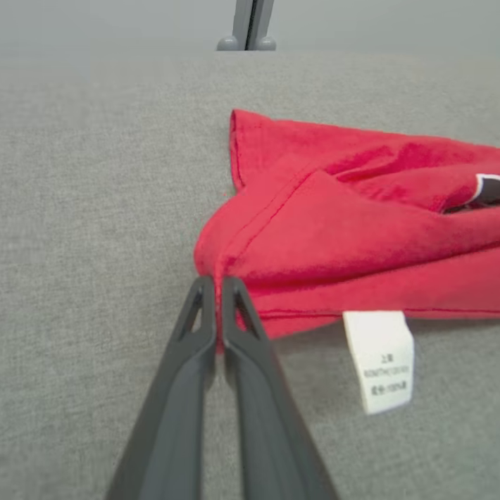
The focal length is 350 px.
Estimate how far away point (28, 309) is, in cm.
15.4
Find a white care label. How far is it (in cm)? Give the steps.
Pixel: (384, 360)
Edges: (373, 311), (396, 407)
Size in pixels = √((396 - 373)² + (407 - 311)²) = 99 px
Real size ≈ 3.1 cm
Distance from the camera = focal length · real size / size in pixels = 350 · 3.1 / 99 = 11.0 cm
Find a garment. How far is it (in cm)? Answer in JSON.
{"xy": [373, 240], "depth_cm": 15.7}
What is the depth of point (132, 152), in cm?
21.8
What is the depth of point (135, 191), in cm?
19.9
